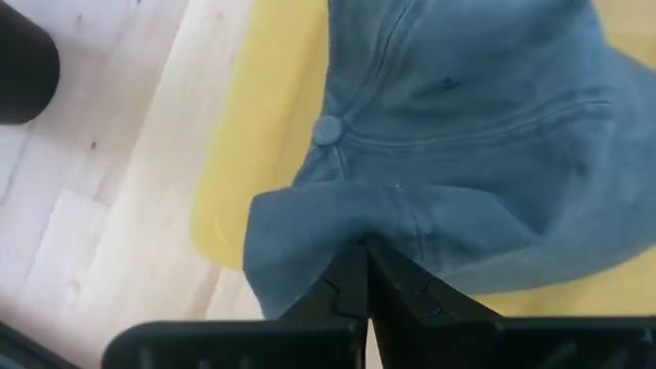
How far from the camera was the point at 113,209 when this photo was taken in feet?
0.781

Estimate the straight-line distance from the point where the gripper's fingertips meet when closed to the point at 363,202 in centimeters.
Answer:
1.5

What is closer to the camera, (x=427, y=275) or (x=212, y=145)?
(x=427, y=275)

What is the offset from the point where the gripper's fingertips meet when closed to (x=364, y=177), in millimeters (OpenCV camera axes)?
(3, -23, 21)

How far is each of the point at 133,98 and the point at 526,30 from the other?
0.245m

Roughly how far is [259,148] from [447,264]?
14.3 centimetres

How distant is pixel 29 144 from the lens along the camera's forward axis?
0.251m

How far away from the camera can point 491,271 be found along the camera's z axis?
13.7 centimetres

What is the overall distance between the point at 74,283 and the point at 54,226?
4.6 centimetres

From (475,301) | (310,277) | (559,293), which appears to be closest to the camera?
(475,301)

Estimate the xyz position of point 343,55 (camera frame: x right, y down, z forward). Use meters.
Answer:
(0.005, -0.052, 0.131)

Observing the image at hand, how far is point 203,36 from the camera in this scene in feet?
0.763

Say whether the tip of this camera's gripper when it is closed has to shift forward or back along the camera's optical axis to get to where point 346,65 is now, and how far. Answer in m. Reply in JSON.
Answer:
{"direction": "forward", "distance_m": 0.021}

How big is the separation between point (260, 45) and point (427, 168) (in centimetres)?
15.4

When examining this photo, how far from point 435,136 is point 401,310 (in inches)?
3.13

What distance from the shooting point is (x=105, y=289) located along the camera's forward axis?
9.27 inches

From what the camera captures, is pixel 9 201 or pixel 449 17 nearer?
pixel 449 17

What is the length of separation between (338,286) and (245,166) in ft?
0.537

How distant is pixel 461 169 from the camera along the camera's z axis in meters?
0.125

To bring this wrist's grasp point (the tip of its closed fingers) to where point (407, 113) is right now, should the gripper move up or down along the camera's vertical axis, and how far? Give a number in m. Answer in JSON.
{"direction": "up", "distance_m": 0.048}

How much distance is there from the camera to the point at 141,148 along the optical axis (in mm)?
236

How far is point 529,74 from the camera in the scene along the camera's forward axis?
0.395ft

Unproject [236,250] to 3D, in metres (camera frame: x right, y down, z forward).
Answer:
(-0.062, 0.041, 0.216)

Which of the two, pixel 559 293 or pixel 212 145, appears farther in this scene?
pixel 212 145

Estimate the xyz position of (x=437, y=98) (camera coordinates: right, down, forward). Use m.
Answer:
(0.041, -0.034, 0.127)

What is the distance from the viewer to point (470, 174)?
125 millimetres

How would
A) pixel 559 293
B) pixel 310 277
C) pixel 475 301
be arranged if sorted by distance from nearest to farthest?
pixel 475 301 → pixel 310 277 → pixel 559 293
